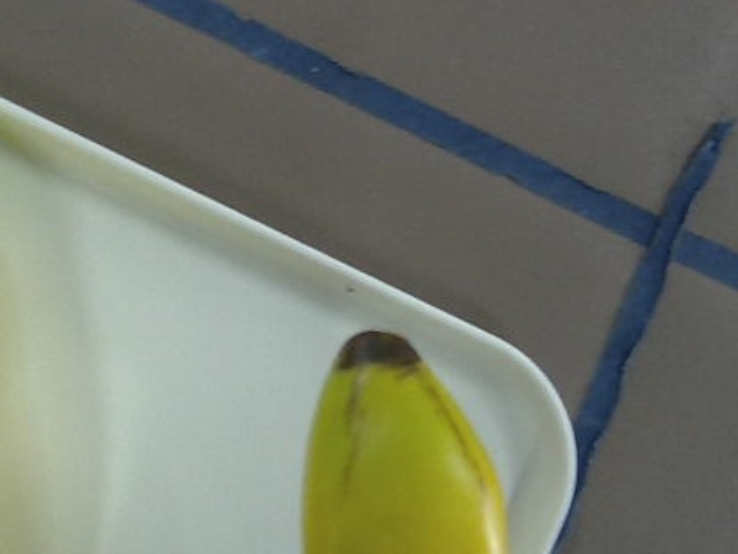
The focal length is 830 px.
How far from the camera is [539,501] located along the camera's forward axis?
223 mm

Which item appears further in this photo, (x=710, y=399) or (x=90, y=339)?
(x=710, y=399)

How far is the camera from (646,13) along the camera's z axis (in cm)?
24.1

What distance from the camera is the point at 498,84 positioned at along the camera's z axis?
0.770 ft

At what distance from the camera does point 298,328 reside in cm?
22.2

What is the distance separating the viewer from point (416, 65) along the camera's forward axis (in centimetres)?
23.2

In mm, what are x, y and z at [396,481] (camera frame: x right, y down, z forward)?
(4, 29, 119)

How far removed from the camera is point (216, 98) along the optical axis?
0.225 meters

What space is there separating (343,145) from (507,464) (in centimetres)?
9.7

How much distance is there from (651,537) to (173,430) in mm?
134

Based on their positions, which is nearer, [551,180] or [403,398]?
[403,398]

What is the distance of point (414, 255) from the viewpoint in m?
0.229

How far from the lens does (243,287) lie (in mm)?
221

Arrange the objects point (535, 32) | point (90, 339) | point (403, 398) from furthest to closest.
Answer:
point (535, 32) > point (90, 339) > point (403, 398)

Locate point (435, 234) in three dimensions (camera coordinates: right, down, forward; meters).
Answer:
(0.018, -0.012, 0.230)

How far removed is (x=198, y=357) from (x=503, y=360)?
8.1cm

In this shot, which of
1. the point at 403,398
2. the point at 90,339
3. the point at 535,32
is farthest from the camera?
the point at 535,32

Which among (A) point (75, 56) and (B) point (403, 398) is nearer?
(B) point (403, 398)

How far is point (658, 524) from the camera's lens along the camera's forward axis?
0.767ft

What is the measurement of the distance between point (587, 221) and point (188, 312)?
11.4cm

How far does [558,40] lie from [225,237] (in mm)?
110

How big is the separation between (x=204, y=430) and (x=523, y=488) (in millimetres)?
86

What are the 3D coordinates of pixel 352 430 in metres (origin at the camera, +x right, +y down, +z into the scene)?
(-0.003, 0.023, 0.126)
